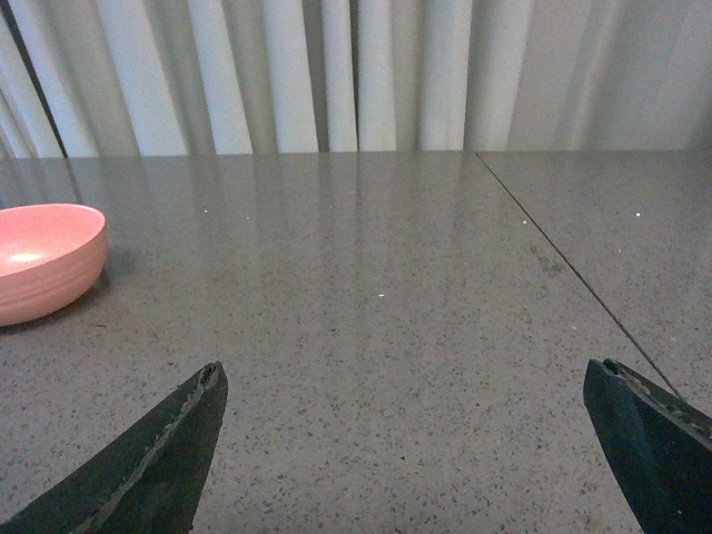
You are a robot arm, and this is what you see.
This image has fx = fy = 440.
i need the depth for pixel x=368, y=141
71.6 cm, roughly.
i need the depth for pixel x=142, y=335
31.2 cm, roughly.
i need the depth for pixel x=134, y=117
70.2 cm, roughly.
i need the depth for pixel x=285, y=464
22.0 cm, roughly.
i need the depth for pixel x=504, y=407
24.9 cm, roughly.
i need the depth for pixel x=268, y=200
53.9 cm, roughly.
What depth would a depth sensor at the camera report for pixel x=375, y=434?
It's 23.5 cm away.
